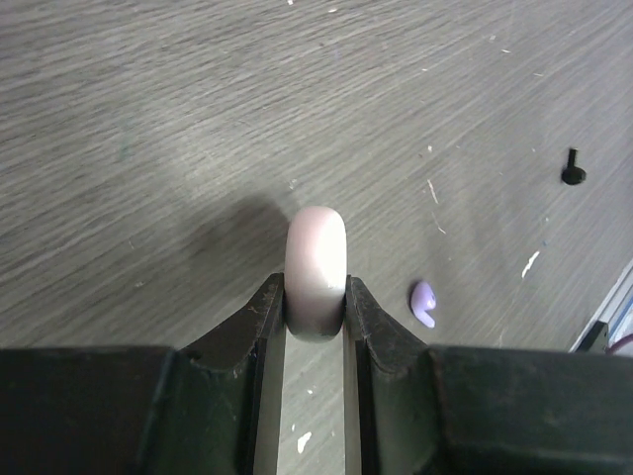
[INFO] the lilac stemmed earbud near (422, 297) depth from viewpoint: 22 centimetres.
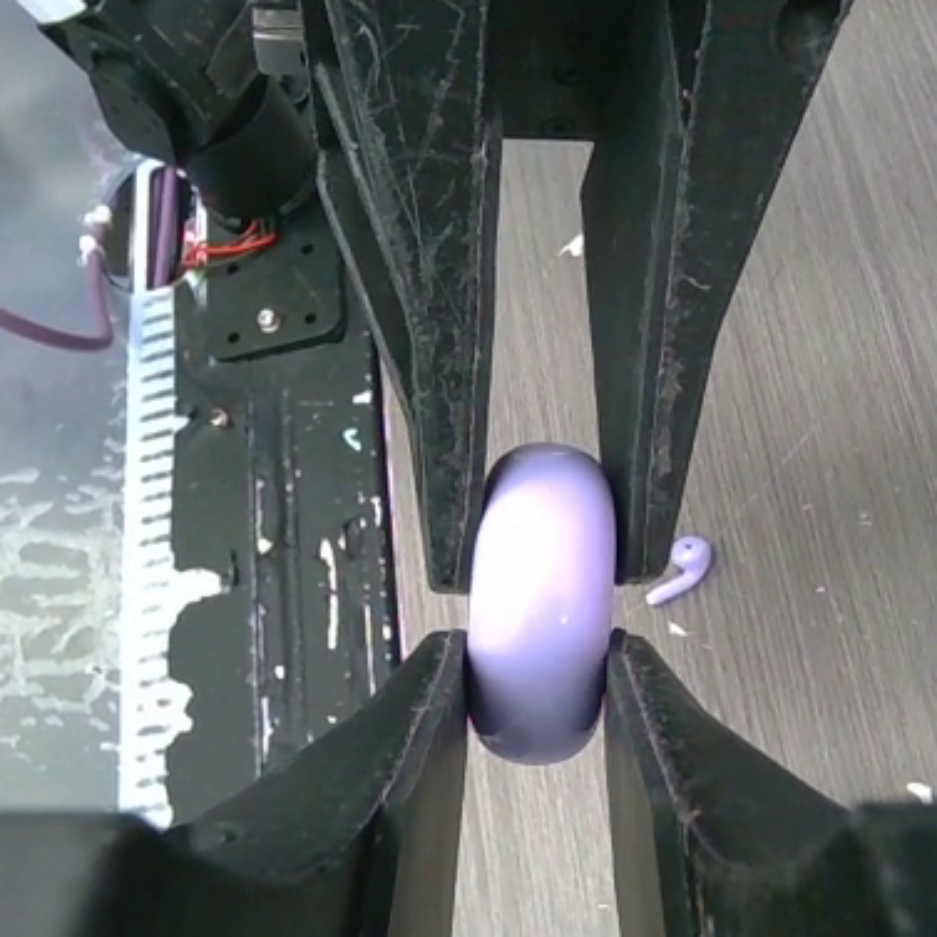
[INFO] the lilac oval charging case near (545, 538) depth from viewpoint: 13 centimetres.
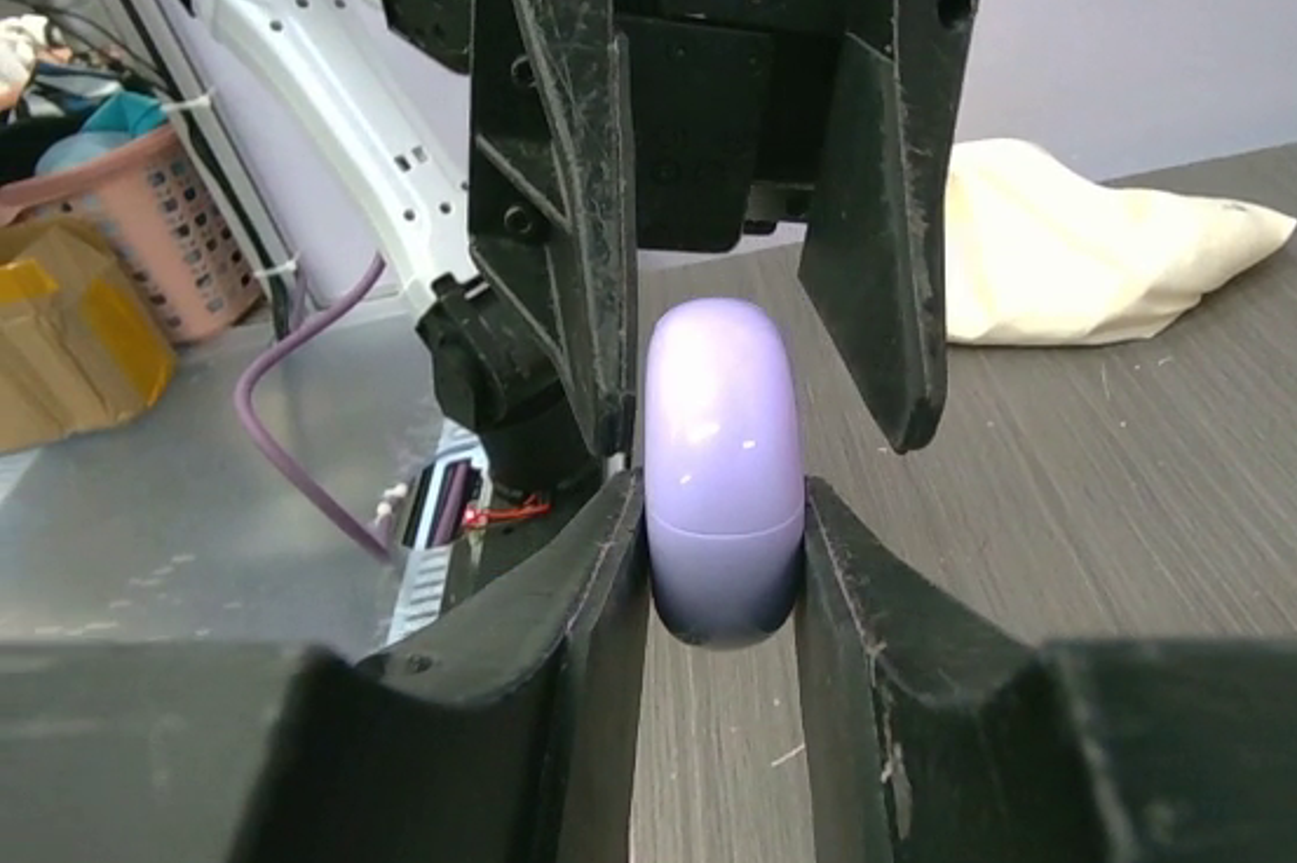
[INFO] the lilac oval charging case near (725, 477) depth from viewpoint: 11 centimetres.
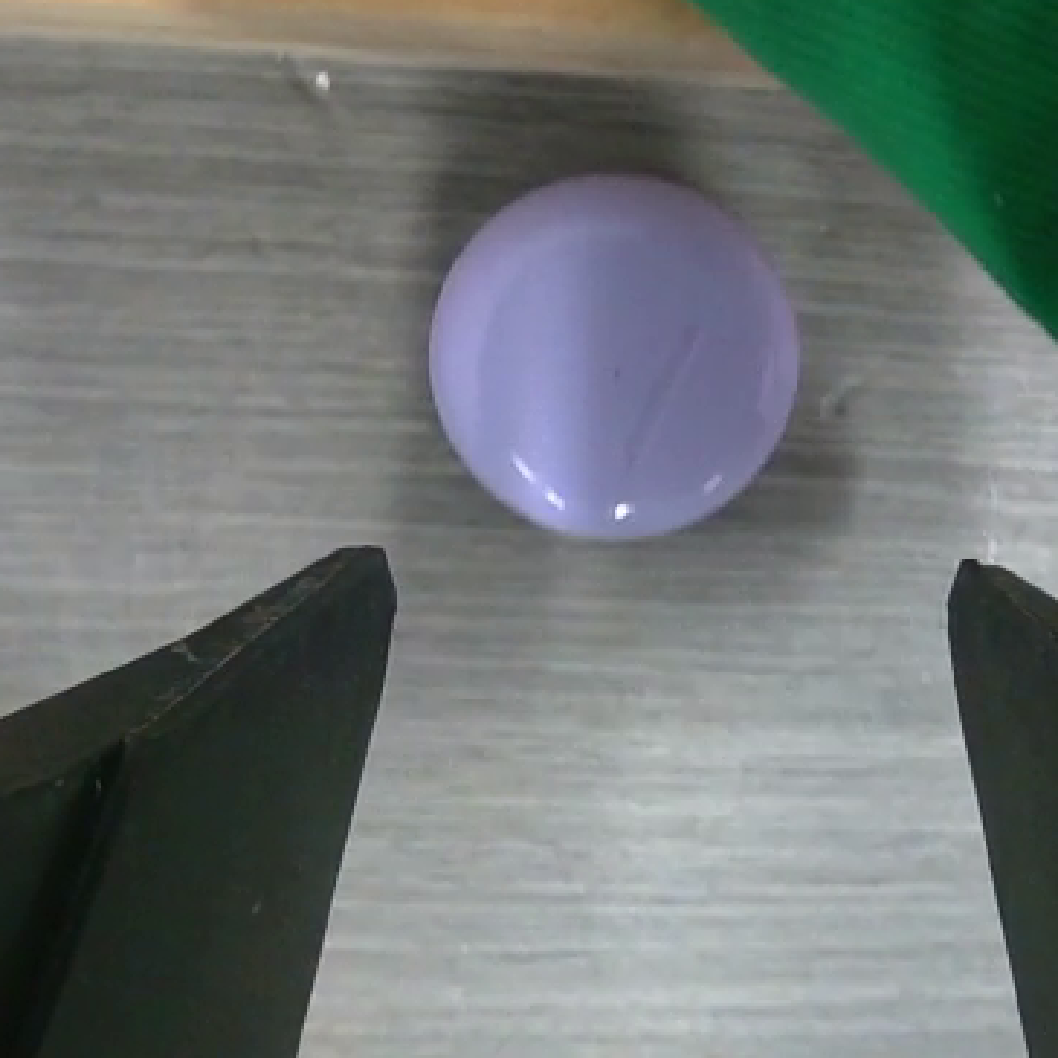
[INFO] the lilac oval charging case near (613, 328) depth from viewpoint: 14 centimetres.
